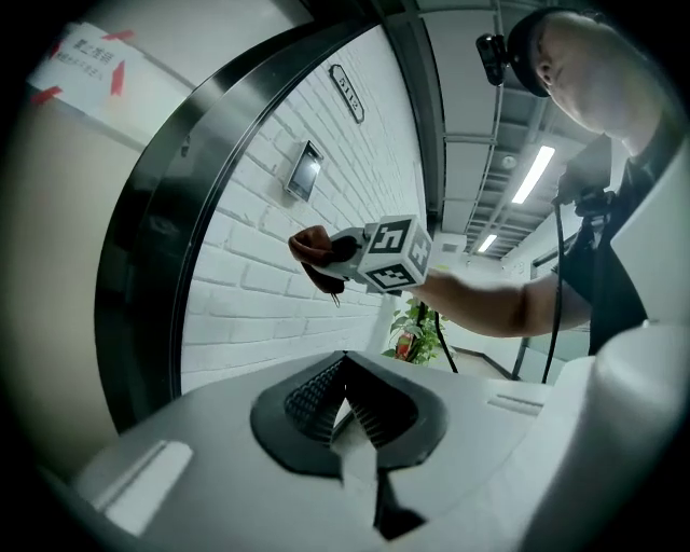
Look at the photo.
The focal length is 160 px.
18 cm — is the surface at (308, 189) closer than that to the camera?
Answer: no
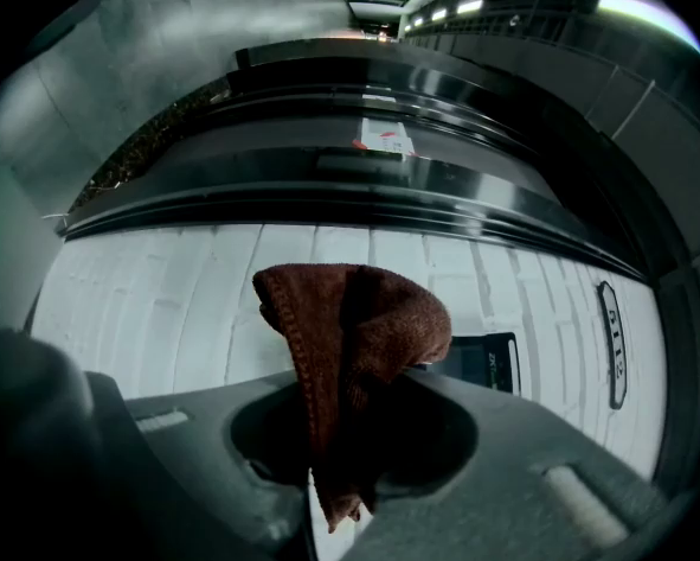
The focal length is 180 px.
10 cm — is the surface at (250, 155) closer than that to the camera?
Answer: no
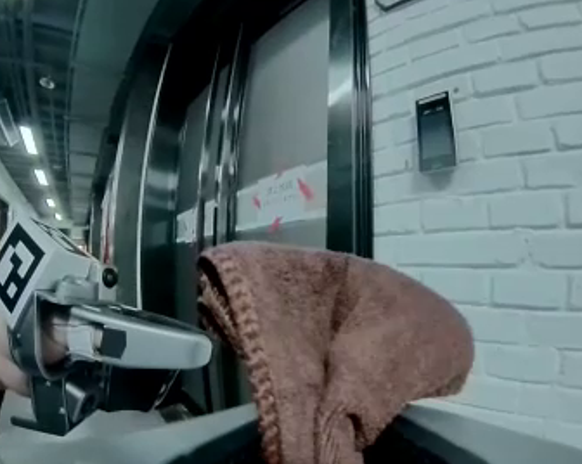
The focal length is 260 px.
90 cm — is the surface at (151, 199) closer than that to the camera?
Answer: no
